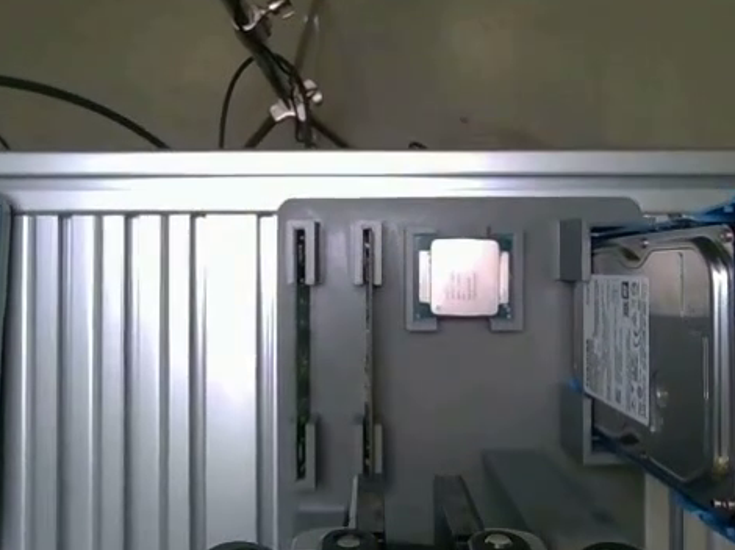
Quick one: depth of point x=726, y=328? 20.6 centimetres
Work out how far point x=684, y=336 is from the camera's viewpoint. 22.6 centimetres
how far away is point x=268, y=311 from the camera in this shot 36.5 centimetres
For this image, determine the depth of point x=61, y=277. 36.2 centimetres
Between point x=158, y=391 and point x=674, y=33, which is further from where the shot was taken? point x=674, y=33
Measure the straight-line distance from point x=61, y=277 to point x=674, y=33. 126.9 centimetres
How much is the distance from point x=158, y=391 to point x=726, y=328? 29.3 centimetres
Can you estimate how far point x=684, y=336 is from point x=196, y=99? 114.9 centimetres
